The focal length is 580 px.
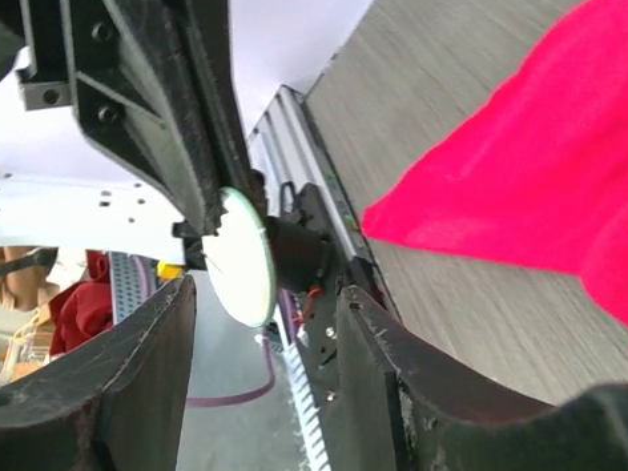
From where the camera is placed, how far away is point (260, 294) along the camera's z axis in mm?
165

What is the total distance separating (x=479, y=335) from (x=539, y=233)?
0.255 ft

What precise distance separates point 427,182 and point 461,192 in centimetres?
3.0

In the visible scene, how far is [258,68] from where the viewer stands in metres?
0.749

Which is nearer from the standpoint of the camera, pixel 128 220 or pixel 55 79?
pixel 55 79

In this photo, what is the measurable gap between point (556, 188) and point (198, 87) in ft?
0.842

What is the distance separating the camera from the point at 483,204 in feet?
1.299

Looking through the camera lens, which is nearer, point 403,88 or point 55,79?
point 55,79

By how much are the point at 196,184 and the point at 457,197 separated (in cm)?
28.0

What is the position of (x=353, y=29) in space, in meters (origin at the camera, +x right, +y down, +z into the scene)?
(0.044, -0.237, 0.665)

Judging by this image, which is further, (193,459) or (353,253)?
(193,459)

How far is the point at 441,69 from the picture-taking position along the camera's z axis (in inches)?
19.93

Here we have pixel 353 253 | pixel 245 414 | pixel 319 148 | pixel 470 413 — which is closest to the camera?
pixel 470 413

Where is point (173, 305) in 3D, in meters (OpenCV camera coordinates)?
(-0.029, 0.014, 0.117)

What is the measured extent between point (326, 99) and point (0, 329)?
3474 millimetres

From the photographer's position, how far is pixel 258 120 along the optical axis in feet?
2.633

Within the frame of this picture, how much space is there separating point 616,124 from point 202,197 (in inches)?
10.06

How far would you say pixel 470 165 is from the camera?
40.3 centimetres

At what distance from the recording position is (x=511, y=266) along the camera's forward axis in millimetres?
383

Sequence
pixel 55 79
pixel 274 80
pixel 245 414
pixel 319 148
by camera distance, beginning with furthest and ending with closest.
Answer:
pixel 274 80 > pixel 319 148 > pixel 245 414 > pixel 55 79

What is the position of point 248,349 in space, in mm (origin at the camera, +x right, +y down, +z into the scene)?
(-74, 125, 633)

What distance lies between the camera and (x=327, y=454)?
0.470 meters

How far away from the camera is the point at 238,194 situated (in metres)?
0.165
